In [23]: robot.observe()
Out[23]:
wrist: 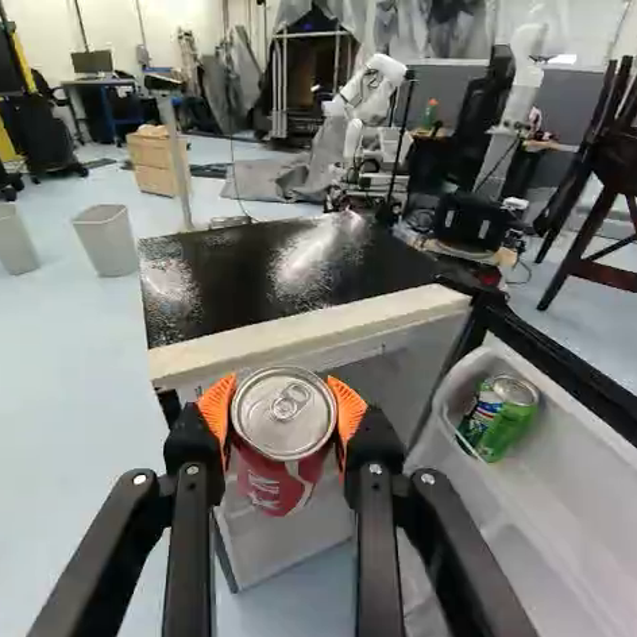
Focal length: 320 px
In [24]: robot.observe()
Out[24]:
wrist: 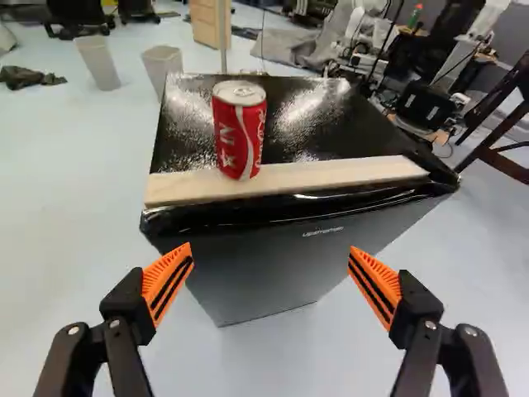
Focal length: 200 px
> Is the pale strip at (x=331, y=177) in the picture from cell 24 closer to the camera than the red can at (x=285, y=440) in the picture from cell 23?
no
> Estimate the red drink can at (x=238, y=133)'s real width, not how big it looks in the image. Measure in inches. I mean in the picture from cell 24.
2.2
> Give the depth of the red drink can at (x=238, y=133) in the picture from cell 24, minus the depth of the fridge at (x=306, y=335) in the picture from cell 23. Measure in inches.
-6.9
